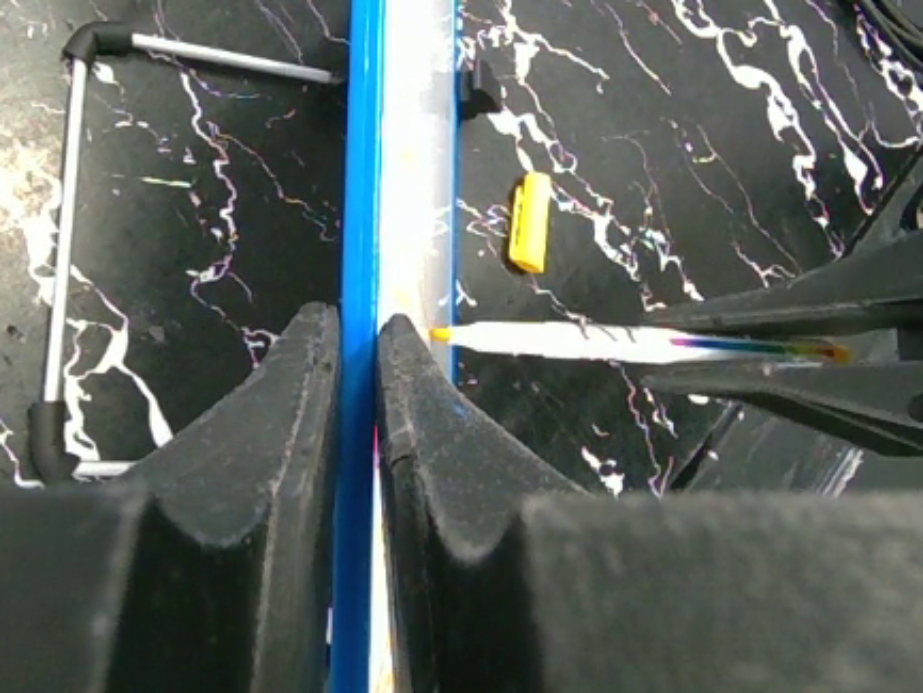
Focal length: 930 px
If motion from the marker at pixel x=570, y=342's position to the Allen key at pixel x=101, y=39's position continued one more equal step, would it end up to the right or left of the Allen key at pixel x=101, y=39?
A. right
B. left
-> B
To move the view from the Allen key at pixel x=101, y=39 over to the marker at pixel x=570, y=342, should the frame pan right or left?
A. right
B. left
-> A
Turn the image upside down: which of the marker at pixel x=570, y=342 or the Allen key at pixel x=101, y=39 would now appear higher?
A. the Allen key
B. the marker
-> B
